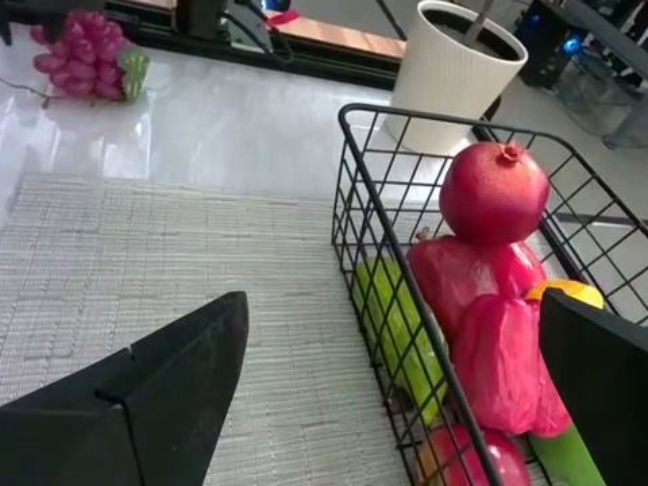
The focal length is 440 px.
Prompt: Looking from the camera, how much further away is point (394, 195) than point (127, 378)?
Response: approx. 38.3cm

Prompt: Estimate how far from the lens point (600, 42) is.
Response: approx. 314.0cm

Prompt: How far back from the lens is point (348, 398)?
Response: approx. 29.1cm

Prompt: Measure how far point (127, 378) and point (348, 398) are from each other.
Response: approx. 24.2cm

